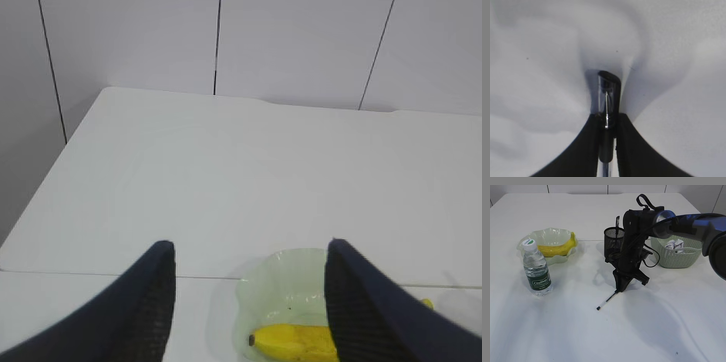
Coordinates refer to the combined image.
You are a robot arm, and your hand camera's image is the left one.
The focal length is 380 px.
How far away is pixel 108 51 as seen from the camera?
885 millimetres

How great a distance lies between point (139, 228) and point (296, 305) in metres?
0.254

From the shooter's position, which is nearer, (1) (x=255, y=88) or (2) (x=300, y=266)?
(2) (x=300, y=266)

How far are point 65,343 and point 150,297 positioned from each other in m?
0.027

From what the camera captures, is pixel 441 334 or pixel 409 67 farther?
pixel 409 67

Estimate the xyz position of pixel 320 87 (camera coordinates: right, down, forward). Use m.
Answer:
(0.207, -0.243, 0.970)

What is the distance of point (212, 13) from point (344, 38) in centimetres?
31.6

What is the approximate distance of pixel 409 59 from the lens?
0.936 m

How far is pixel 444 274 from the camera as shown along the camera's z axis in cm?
56.5

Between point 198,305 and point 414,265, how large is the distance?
32.7cm

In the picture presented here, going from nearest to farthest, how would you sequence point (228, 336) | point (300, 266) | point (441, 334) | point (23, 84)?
point (441, 334) → point (228, 336) → point (300, 266) → point (23, 84)

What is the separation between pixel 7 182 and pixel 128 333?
1220 mm

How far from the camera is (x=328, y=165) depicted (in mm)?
765

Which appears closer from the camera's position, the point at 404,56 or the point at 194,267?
the point at 194,267

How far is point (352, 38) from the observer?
0.894 meters

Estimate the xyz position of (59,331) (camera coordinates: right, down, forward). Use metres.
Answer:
(-0.034, 0.028, 0.073)

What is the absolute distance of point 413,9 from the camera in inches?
33.77

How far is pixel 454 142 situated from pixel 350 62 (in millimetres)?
311

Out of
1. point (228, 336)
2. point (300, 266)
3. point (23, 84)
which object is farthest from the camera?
point (23, 84)

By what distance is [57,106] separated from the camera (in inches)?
38.10

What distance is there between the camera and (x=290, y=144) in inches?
32.10

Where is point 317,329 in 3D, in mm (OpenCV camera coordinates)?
(86, 166, 435)

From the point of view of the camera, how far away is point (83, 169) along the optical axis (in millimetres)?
672
